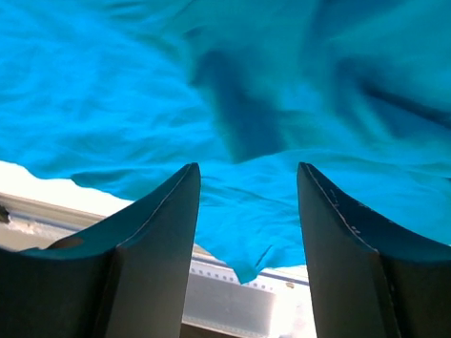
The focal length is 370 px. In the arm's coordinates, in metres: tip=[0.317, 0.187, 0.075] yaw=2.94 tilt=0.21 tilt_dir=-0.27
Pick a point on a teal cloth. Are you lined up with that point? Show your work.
Teal cloth: pixel (361, 35)
Where the gripper would land: (271, 76)
Error right in the image ≈ 0.037 m
Error up in the image ≈ 0.032 m
Image right, in the arm's axes = (cos(yaw), sin(yaw)) = (cos(2.94), sin(2.94)) = (-0.980, 0.200)
Image up, in the arm's axes = (-sin(yaw), cos(yaw)) = (-0.200, -0.980)
Move = error right * image right + error up * image up = 0.037 * (-0.980, 0.200) + 0.032 * (-0.200, -0.980) = (-0.043, -0.024) m
Target = tip + move = (0.317, 0.187) + (-0.043, -0.024) = (0.274, 0.163) m
Length of the move = sqrt((-0.043)^2 + (-0.024)^2) = 0.049 m
Lined up (within 0.02 m)? 0.049 >= 0.02, so no
